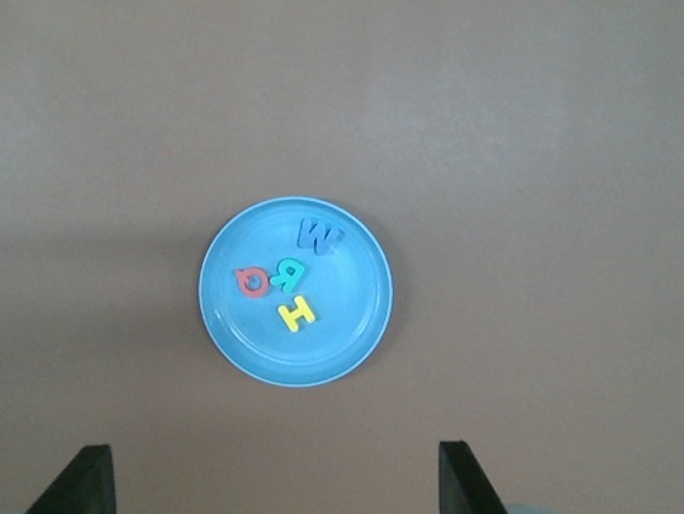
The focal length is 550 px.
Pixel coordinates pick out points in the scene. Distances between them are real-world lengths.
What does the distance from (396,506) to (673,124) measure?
0.49m

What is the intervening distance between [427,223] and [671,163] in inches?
9.92

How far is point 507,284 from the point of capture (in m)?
0.59

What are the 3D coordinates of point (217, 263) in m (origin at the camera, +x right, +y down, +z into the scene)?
(-0.129, 0.007, 0.569)

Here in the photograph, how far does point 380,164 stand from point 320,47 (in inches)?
5.22

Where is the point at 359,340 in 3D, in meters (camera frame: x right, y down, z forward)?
(0.017, 0.087, 0.580)

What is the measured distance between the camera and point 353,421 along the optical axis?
0.61 meters

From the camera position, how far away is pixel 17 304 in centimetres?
58.9

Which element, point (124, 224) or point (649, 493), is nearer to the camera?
point (124, 224)

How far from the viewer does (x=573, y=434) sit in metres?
0.61

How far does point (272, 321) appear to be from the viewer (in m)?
0.58

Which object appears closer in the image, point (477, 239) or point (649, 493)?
point (477, 239)

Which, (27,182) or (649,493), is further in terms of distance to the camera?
(649,493)

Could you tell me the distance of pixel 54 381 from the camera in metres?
0.60

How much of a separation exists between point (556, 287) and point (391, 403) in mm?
212

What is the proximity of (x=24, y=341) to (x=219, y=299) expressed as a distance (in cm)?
23.0

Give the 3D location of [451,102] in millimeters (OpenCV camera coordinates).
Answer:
(110, -157, 562)

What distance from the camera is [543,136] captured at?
22.29 inches

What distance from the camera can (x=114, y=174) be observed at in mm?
571

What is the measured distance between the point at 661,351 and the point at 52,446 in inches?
26.63

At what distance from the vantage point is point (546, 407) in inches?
23.79
